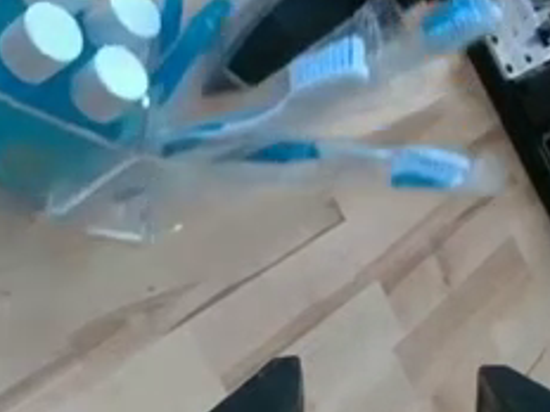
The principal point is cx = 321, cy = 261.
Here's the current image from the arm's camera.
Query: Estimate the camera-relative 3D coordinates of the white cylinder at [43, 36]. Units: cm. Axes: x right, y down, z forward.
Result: (-9.6, -7.8, 26.5)
